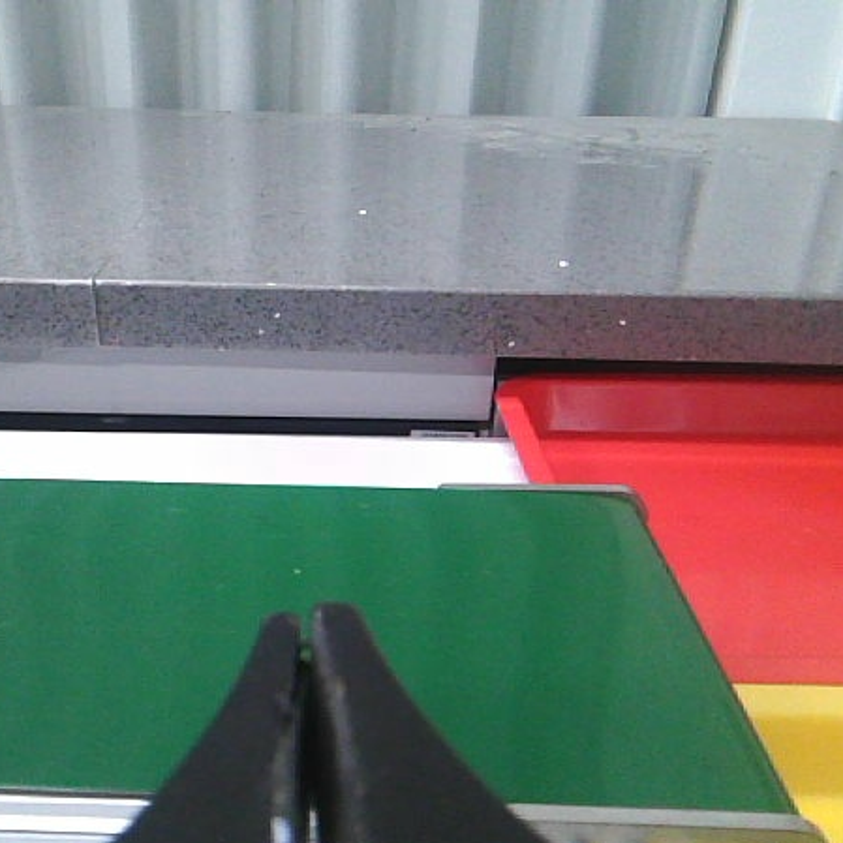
What's the left/right, up/down, in/out move that gets the jaws onto the yellow tray at pixel 834,740?
A: right by 174 millimeters, up by 136 millimeters and forward by 159 millimeters B: right by 174 millimeters, down by 136 millimeters and forward by 159 millimeters C: left by 174 millimeters, down by 136 millimeters and forward by 159 millimeters D: left by 174 millimeters, up by 136 millimeters and forward by 159 millimeters
-> B
